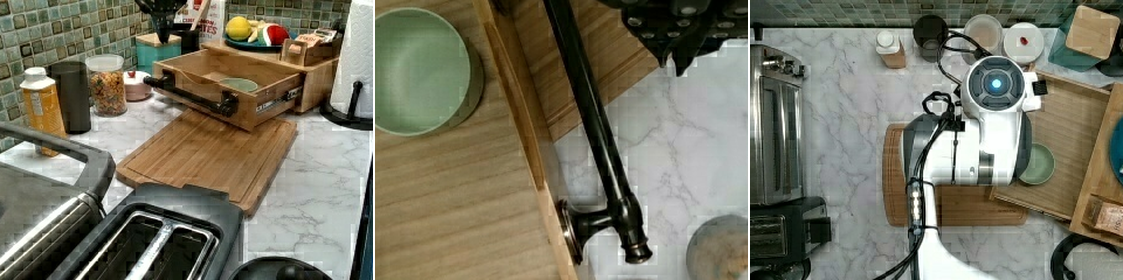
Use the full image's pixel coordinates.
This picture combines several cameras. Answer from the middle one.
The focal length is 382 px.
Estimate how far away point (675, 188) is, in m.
0.411
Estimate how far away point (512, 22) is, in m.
0.383
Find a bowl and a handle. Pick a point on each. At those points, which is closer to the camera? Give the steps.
Bowl: pixel (407, 72), depth ~ 38.4 cm
Handle: pixel (591, 118), depth ~ 32.2 cm
Comparison: 32.2 < 38.4
Closer: handle
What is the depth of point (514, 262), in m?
0.386
